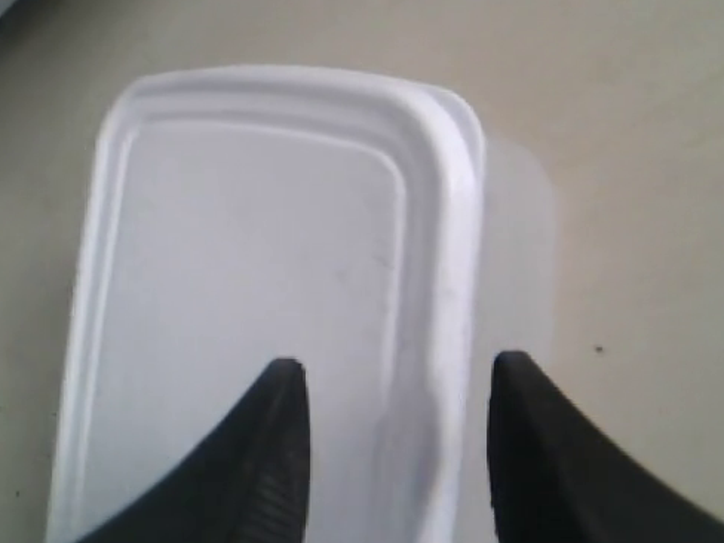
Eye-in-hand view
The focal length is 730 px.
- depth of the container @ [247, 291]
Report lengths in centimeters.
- ~18.3 cm
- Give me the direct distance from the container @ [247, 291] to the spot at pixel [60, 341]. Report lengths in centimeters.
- ~20.5 cm
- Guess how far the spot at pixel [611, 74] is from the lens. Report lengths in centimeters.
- ~18.7 cm
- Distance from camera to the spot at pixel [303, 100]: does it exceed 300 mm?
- No
